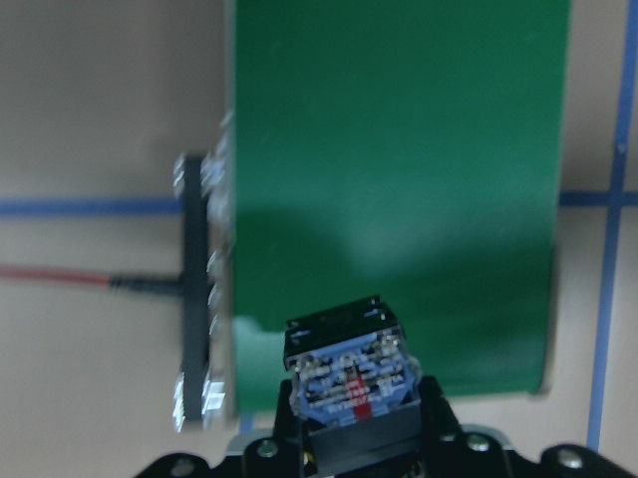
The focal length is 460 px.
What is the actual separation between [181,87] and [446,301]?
0.178 meters

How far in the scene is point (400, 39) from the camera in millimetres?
193

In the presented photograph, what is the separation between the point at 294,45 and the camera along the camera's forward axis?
7.43 inches

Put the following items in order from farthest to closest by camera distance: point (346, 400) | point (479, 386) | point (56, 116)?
point (56, 116), point (479, 386), point (346, 400)

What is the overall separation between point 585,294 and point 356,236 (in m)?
0.183

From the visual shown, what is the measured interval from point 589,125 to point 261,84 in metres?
0.209

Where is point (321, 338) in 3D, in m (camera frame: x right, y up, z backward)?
(0.000, -0.029, -0.136)

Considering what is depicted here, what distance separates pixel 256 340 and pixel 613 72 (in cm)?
26.2

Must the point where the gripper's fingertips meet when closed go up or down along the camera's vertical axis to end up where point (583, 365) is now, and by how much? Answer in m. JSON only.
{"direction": "down", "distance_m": 0.025}

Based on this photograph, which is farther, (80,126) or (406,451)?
(80,126)

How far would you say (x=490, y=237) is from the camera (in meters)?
0.209

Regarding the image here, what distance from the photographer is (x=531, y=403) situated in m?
0.301

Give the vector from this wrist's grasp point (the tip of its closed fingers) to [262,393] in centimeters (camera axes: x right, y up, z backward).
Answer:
(-3.9, -1.1, -4.8)

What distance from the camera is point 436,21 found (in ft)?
0.633

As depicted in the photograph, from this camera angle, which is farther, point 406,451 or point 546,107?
point 546,107

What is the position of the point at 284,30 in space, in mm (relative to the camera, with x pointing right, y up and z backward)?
(-15, 86, -188)

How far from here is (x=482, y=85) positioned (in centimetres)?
19.9

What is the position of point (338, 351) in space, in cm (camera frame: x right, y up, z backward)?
(0.5, -3.1, -13.0)

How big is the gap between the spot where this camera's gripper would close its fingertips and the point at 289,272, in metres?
0.066

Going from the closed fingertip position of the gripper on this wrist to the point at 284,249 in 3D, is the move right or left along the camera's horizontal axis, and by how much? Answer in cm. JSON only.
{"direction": "left", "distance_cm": 2.9}

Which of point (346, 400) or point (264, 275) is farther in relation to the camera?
point (264, 275)

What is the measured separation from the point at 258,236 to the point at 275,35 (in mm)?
83

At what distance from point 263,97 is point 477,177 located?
99 mm

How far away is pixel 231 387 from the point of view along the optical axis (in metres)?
0.207

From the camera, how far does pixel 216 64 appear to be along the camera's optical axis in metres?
0.252

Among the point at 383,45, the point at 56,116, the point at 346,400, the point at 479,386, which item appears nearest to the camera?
the point at 346,400

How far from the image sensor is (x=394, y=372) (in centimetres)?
12.5
